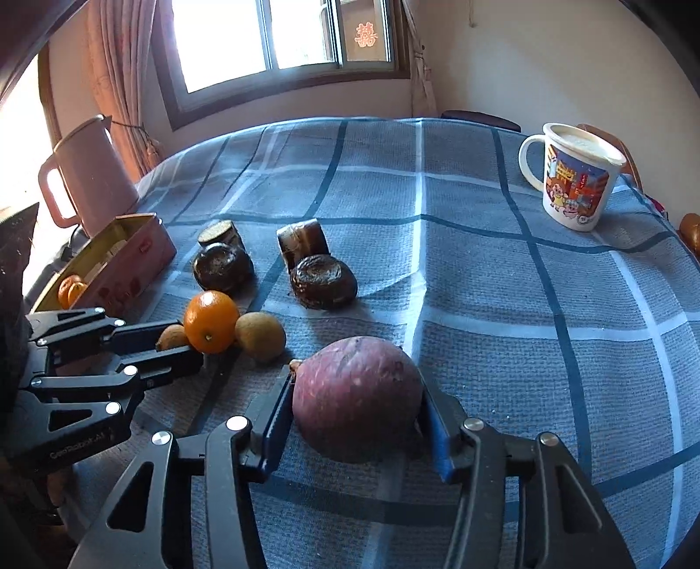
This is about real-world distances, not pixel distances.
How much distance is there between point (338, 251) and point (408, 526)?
0.18 m

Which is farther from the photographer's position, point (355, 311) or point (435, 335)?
point (355, 311)

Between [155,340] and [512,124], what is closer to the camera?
[155,340]

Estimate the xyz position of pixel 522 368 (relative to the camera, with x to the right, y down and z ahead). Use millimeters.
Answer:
(93, 37, 124)

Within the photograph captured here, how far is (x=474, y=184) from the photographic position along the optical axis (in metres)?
0.26

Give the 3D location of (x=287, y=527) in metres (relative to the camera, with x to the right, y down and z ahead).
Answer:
(-0.029, 0.098, 0.084)

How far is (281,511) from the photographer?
89 millimetres

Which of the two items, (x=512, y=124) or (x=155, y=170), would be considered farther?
(x=512, y=124)

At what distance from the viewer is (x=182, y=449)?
0.06m

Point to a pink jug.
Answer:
(87, 180)

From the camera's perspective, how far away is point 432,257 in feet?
0.58

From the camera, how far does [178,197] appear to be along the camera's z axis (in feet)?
1.10

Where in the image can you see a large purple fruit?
(356, 396)

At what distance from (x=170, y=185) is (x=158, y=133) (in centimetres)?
82.5

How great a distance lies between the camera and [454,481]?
0.06 m

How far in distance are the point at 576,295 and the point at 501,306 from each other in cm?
7.4

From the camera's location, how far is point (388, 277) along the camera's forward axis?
0.18 meters

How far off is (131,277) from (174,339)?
12.1 centimetres

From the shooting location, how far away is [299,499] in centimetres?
9.3
